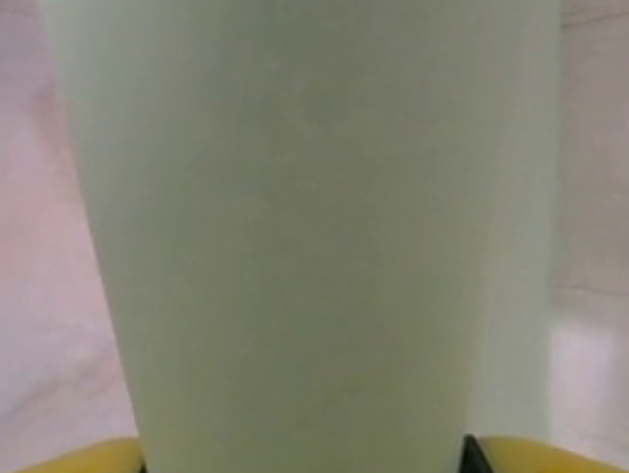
In this image, the depth of point 40,301 is roughly 0.29 metres.
Measured from the camera, point 574,8 is 0.16 metres away.
The depth at point 210,264 is 0.07 metres.
Point 600,113 appears at a camera distance of 0.17 metres.
Between point 574,8 and point 242,247, the distance is 0.12 metres.
The distance between the lens and point 242,247 is 0.06 metres.
The actual distance between point 284,359 and point 210,264 is close to 0.01 metres.
From the viewpoint of this photo, point 301,206 is 0.06 metres away.
